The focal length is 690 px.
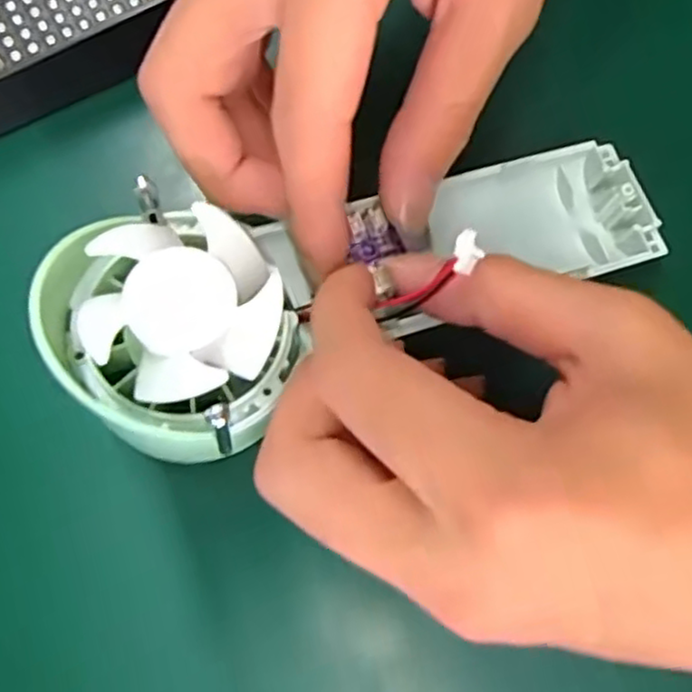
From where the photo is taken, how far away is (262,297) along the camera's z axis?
0.551 feet

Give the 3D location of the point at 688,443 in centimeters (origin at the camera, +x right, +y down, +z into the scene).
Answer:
(6.8, 1.9, 13.6)

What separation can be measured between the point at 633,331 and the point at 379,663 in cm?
11.1

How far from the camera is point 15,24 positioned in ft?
0.743

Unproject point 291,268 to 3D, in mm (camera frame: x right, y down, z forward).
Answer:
(-16, -22, 200)

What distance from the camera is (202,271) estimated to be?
170mm

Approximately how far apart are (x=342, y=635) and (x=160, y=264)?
0.391 ft

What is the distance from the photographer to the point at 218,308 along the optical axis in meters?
0.167

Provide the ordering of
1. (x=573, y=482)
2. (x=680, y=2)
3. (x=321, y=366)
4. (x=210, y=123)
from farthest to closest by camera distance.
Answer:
(x=680, y=2), (x=210, y=123), (x=321, y=366), (x=573, y=482)

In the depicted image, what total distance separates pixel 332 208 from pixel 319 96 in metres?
0.027

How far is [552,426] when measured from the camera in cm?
13.8

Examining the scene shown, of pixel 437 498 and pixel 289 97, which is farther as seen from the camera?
pixel 289 97

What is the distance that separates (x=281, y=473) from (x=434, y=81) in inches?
4.15

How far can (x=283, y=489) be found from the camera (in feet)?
0.509

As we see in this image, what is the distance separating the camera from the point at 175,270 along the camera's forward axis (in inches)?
6.65

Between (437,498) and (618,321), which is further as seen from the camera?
(618,321)

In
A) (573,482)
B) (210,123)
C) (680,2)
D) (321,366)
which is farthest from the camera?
(680,2)

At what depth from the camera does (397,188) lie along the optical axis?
0.181m

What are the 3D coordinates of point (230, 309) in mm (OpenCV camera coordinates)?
(-28, -9, 167)

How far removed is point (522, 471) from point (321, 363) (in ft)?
0.161

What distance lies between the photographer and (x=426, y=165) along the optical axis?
0.180 meters

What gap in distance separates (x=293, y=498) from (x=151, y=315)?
55 mm

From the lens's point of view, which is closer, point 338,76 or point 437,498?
point 437,498
